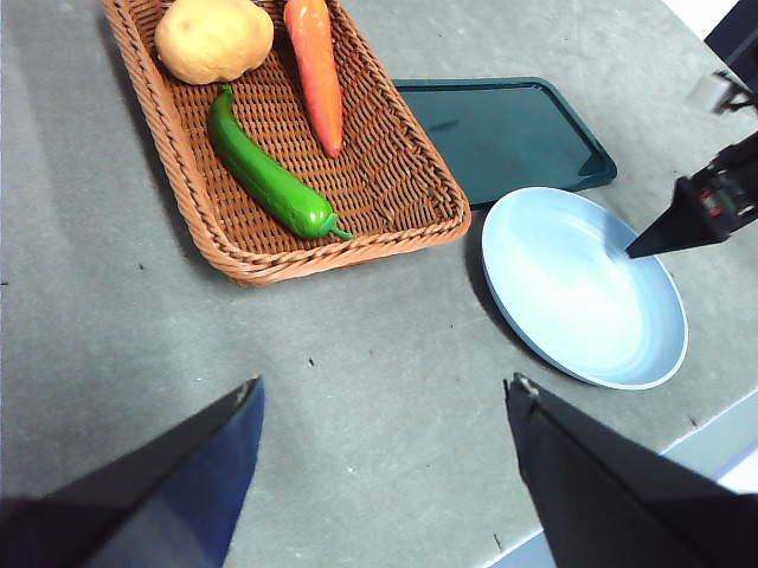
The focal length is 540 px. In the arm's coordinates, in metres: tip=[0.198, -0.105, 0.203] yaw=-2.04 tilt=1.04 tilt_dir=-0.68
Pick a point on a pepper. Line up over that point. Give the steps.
Pepper: pixel (269, 178)
Going straight down, the gripper lands at: (265, 549)
Error right in the image ≈ -0.035 m
Error up in the image ≈ 0.217 m
Image right, in the arm's axes = (cos(yaw), sin(yaw)) = (cos(-2.04), sin(-2.04)) = (-0.452, -0.892)
Image up, in the arm's axes = (-sin(yaw), cos(yaw)) = (0.892, -0.452)
Move = error right × image right + error up × image up = -0.035 × (-0.452, -0.892) + 0.217 × (0.892, -0.452) = (0.209, -0.067) m
Goal = tip + move = (0.198, -0.105) + (0.209, -0.067) = (0.407, -0.172) m
Distance to move = √(0.209² + (-0.067)²) = 0.219 m
Lined up before moving (within 0.02 m)? 0.219 ≥ 0.02, so no
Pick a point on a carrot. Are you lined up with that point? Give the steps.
Carrot: pixel (316, 73)
Going straight down, the gripper lands at: (265, 549)
Error right in the image ≈ -0.013 m, after correcting for the viewing angle (in raw pixels, the point is right of the landing spot)
Error up in the image ≈ 0.334 m
Image right, in the arm's axes = (cos(yaw), sin(yaw)) = (cos(-2.04), sin(-2.04)) = (-0.452, -0.892)
Image up, in the arm's axes = (-sin(yaw), cos(yaw)) = (0.892, -0.452)
Move = error right × image right + error up × image up = -0.013 × (-0.452, -0.892) + 0.334 × (0.892, -0.452) = (0.304, -0.139) m
Goal = tip + move = (0.198, -0.105) + (0.304, -0.139) = (0.502, -0.244) m
Distance to move = √(0.304² + (-0.139)²) = 0.334 m
Lined up (within 0.02 m)? 0.334 ≥ 0.02, so no
